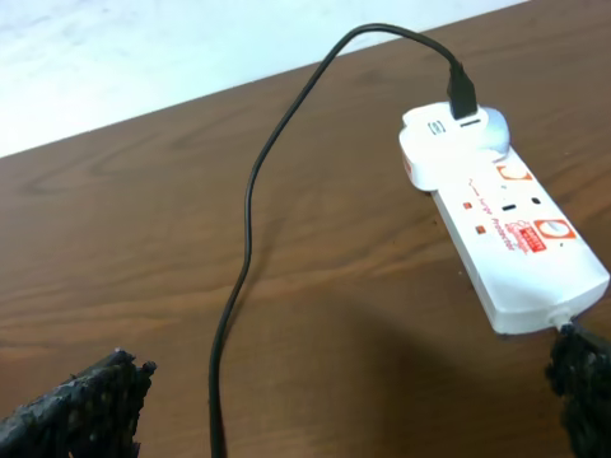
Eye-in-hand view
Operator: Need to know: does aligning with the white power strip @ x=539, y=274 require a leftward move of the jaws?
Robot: no
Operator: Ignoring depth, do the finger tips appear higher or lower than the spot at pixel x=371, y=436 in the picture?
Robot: In the picture, the finger tips appear higher than the spot at pixel x=371, y=436.
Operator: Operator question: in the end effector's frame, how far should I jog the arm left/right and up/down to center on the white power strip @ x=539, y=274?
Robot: Go 4.3 inches to the right and 1.6 inches down.
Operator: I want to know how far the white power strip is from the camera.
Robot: That's 8.6 inches.
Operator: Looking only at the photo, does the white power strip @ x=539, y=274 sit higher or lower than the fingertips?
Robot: The white power strip @ x=539, y=274 is higher in the photo.
